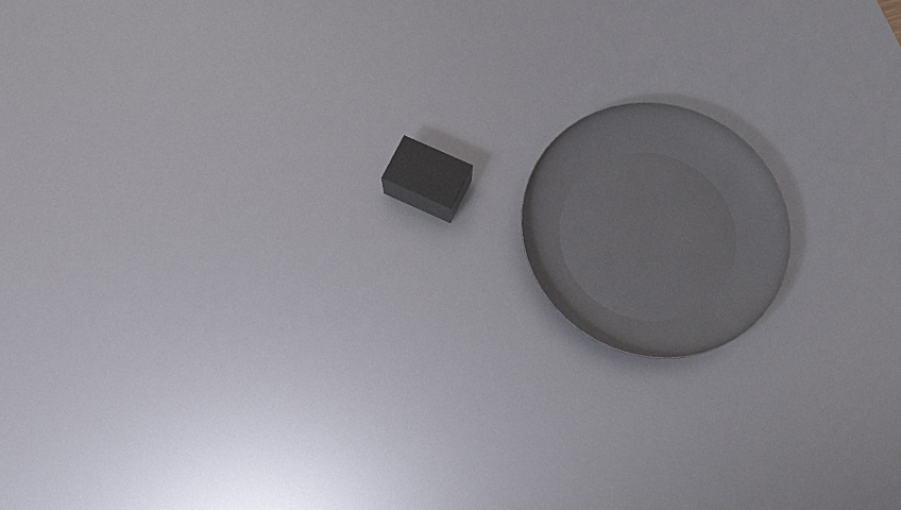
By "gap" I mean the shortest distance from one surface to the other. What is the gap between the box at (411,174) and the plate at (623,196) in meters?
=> 0.053 metres
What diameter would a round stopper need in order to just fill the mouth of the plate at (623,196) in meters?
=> 0.253 metres
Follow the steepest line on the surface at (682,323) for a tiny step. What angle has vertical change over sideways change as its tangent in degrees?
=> 16°
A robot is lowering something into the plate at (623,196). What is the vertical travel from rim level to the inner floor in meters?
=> 0.030 metres
